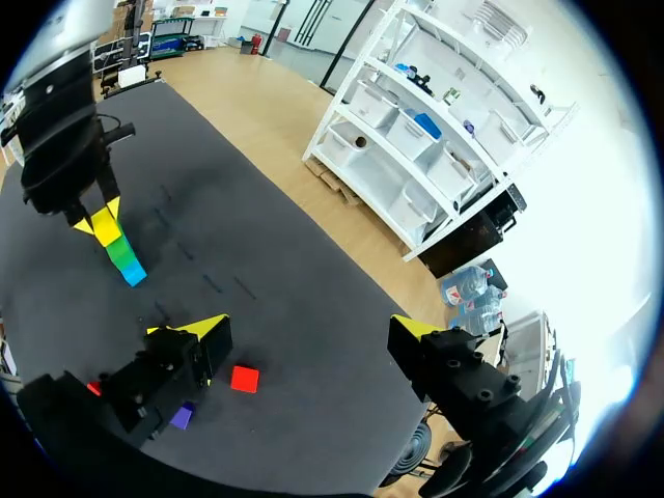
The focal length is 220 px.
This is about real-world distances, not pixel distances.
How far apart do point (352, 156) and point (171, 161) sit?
49.25 inches

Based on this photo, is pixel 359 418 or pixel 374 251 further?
pixel 374 251

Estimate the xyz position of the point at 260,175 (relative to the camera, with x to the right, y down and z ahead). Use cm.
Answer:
(-11.5, -13.3, 41.8)

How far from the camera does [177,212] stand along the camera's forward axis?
0.31 metres

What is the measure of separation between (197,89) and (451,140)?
2.43 meters

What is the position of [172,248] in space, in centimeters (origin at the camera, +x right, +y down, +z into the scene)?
(-21.8, 1.0, 27.7)

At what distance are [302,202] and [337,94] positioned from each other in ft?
2.50

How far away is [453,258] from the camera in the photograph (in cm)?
140.6

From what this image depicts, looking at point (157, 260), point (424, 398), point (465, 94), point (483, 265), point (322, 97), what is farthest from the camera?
point (322, 97)

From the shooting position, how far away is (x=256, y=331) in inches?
10.86

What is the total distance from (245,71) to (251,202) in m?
3.05

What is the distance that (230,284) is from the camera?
0.29 m

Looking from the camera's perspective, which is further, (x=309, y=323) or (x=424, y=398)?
(x=309, y=323)

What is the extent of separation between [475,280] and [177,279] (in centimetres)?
163.7

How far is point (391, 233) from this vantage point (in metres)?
1.60

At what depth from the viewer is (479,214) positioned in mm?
1133

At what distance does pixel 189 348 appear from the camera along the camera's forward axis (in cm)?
6.4

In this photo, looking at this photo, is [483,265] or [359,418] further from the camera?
[483,265]

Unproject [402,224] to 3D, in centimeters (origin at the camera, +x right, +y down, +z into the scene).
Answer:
(58.0, -11.9, 144.5)

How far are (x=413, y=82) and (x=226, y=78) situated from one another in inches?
85.98

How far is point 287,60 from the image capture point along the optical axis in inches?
109.19

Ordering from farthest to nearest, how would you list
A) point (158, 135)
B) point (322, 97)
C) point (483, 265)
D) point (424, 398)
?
point (322, 97) → point (483, 265) → point (158, 135) → point (424, 398)

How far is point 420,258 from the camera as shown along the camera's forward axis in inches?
62.87
